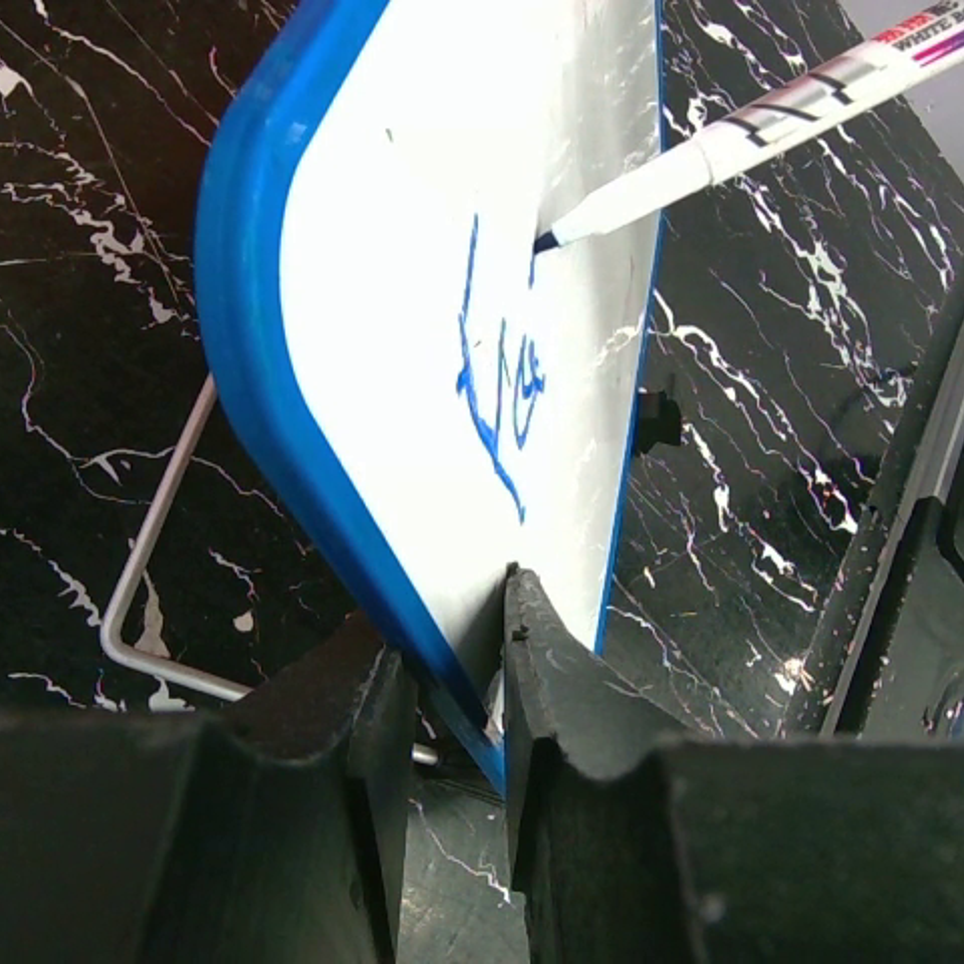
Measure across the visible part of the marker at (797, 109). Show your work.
True span ≈ 1.0 cm
Endpoints: (786, 86), (812, 138)
Span in pixels = sqrt((812 - 786)^2 + (138 - 86)^2) = 58 px
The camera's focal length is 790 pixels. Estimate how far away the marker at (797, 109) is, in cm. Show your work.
Distance from the camera = focal length * true span / span in pixels = 790 * 1.0 / 58 = 13.6 cm
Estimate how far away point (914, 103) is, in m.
0.64
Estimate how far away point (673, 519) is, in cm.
33.3
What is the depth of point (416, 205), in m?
0.10
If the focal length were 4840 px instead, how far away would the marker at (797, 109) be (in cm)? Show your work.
Distance from the camera = focal length * true span / span in pixels = 4840 * 1.0 / 58 = 83.4 cm
